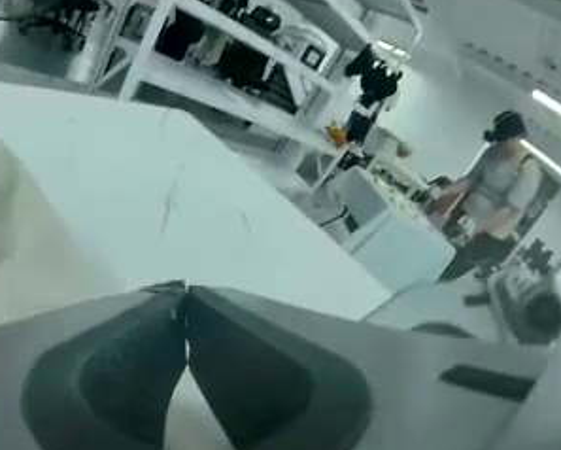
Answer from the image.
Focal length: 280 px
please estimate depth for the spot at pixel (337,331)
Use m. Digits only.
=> 0.081
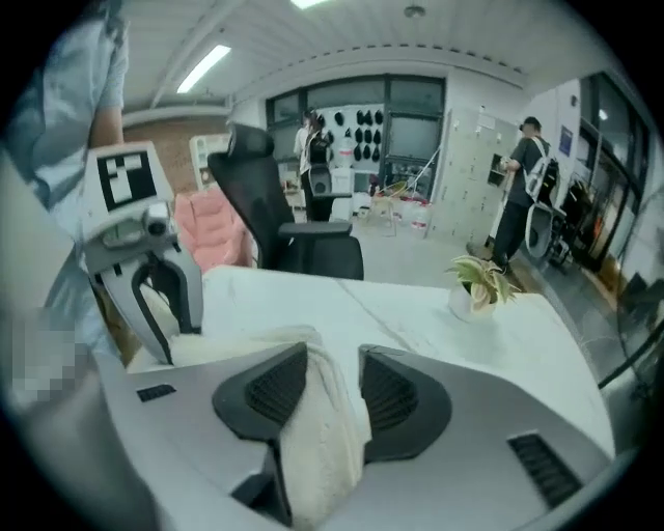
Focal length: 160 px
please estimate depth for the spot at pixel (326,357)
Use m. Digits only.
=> 0.143
